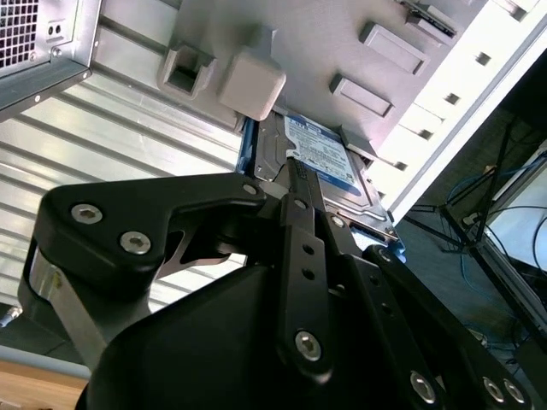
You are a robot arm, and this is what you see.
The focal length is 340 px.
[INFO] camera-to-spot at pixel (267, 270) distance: 9.0cm
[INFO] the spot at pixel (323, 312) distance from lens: 7.4cm
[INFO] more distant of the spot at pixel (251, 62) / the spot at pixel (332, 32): the spot at pixel (332, 32)
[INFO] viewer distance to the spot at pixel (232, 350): 6.4cm
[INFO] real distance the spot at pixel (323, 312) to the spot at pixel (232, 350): 2.2cm
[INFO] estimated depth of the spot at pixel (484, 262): 104.8cm
